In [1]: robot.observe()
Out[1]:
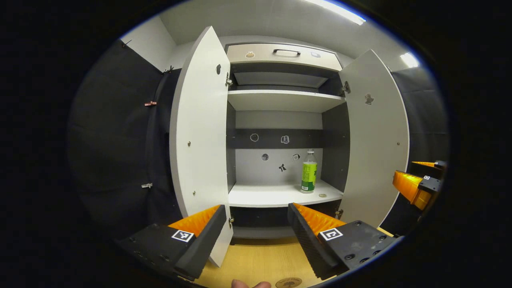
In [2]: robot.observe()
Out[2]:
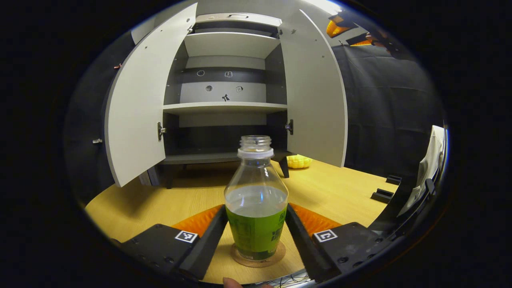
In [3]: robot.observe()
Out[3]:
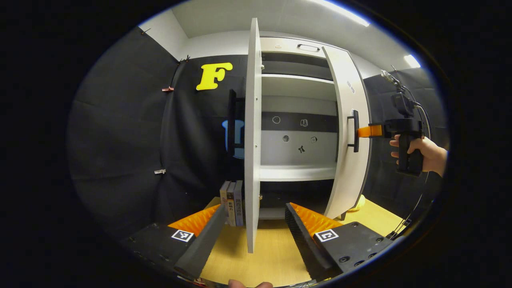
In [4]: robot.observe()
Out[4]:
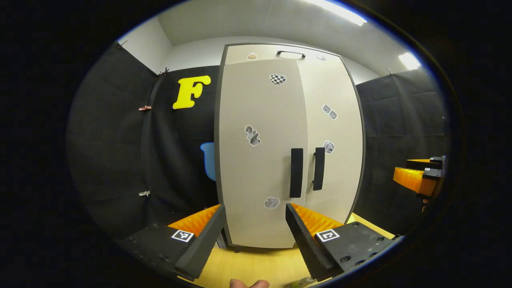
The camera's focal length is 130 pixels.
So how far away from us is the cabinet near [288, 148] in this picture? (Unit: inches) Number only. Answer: 12
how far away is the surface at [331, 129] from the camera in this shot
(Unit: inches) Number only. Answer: 14
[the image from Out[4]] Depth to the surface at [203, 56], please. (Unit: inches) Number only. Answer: 33
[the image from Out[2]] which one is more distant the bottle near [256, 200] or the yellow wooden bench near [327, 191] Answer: yellow wooden bench
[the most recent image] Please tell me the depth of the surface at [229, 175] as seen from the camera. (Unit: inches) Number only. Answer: 14
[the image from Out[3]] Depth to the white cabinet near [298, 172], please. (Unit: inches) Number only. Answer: 20
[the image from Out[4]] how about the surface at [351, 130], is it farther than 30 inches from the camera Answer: no
